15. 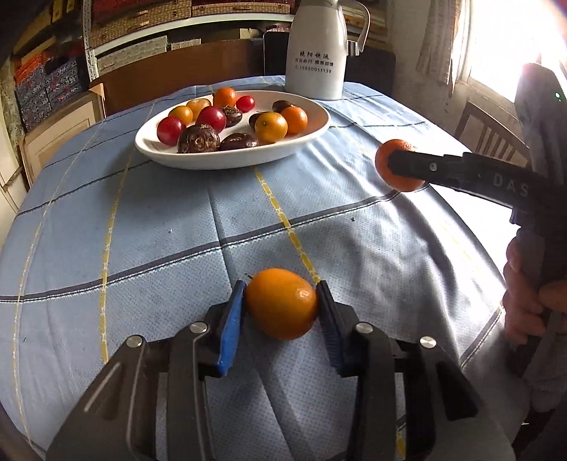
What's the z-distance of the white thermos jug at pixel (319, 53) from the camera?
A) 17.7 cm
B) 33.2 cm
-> B
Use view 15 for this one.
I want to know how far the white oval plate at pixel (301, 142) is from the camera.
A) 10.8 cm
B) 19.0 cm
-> B
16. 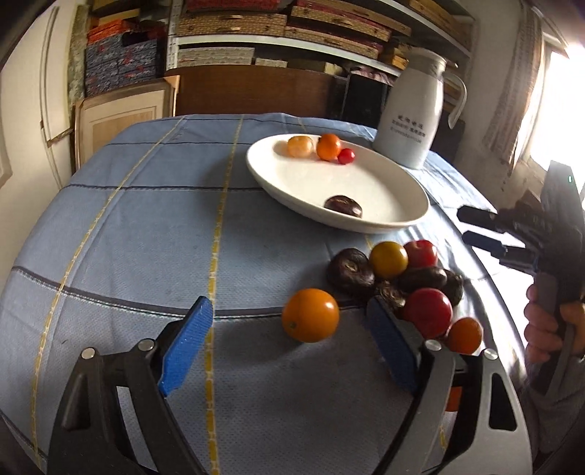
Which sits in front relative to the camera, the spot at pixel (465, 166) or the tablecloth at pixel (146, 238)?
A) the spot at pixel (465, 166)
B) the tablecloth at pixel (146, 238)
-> B
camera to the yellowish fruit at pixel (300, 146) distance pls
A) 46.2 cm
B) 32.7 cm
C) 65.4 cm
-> B
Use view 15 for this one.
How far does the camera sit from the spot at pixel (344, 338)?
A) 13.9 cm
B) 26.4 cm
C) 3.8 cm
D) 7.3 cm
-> D
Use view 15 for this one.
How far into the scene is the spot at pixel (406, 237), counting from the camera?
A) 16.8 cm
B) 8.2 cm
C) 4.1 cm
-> A
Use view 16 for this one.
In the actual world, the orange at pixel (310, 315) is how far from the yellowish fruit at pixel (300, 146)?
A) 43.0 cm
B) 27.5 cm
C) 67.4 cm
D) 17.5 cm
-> B
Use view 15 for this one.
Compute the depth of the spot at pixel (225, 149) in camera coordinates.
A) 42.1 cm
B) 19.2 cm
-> B
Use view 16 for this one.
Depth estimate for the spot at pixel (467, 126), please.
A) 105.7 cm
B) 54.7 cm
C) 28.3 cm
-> A
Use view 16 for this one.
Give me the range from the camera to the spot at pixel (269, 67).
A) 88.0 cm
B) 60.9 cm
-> A
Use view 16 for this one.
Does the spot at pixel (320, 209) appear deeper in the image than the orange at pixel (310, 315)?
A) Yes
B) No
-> A
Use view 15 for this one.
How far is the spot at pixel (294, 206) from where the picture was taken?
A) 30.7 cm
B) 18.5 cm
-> B
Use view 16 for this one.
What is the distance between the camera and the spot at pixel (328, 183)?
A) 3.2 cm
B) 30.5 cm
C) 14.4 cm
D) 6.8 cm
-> B
